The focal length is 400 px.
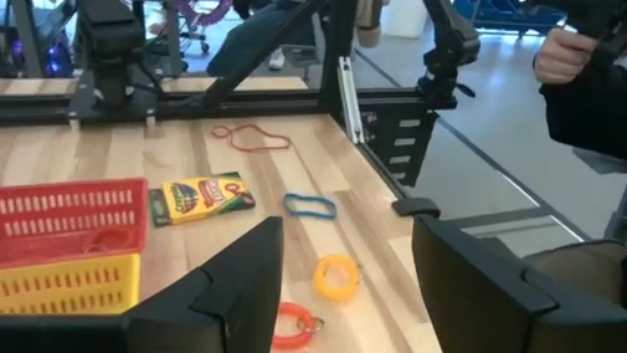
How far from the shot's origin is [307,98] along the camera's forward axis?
0.75 m

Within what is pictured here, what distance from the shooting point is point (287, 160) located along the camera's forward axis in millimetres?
590

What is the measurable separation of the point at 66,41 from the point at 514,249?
258.5cm

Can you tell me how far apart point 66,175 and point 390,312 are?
0.42 meters

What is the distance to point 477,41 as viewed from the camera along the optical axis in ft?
2.35

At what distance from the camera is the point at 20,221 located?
398 mm

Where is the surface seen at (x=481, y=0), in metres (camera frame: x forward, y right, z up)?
(3.985, 1.703, 1.785)

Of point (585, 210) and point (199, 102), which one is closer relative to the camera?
point (199, 102)

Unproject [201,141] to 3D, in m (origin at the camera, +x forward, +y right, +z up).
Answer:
(0.612, -0.170, 0.054)

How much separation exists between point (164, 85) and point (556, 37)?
0.64 m

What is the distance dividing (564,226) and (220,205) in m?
2.01

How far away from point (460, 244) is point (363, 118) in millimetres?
696

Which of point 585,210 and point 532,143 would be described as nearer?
point 585,210

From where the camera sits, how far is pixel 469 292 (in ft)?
0.25

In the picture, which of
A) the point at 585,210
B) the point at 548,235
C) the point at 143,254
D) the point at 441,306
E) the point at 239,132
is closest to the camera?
the point at 441,306

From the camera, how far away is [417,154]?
0.85 meters

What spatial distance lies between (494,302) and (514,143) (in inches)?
115.52

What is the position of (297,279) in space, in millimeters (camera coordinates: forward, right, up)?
(405, -16, -102)

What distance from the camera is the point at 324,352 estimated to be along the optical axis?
0.34 metres

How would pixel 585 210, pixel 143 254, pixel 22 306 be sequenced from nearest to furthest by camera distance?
1. pixel 22 306
2. pixel 143 254
3. pixel 585 210

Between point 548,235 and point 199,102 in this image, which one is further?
point 548,235

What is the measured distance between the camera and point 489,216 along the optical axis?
1.96 meters

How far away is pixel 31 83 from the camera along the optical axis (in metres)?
0.71
